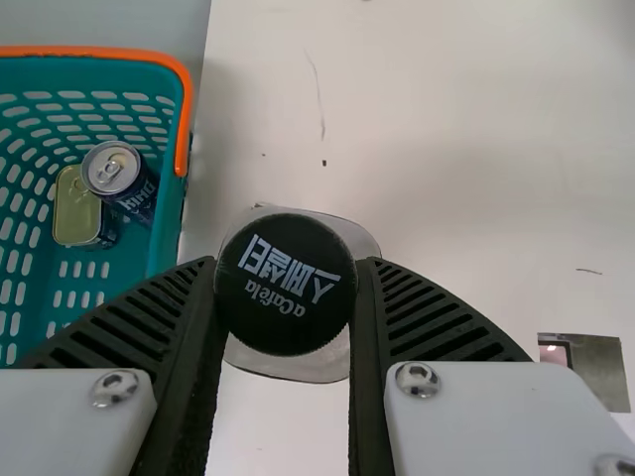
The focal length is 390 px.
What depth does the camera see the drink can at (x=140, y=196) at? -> Its depth is about 0.37 metres.
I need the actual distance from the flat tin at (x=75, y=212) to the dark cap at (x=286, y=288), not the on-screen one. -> That's roughly 0.44 metres.
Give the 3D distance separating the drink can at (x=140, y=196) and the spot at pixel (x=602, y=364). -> They're about 0.44 metres apart.
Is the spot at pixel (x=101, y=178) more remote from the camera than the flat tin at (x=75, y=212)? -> Nope
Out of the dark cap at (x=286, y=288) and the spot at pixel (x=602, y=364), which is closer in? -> the dark cap at (x=286, y=288)
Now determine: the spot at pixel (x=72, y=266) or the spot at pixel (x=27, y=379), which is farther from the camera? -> The spot at pixel (x=72, y=266) lies farther out.
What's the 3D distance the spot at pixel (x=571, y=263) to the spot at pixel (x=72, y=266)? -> Close to 0.56 metres.
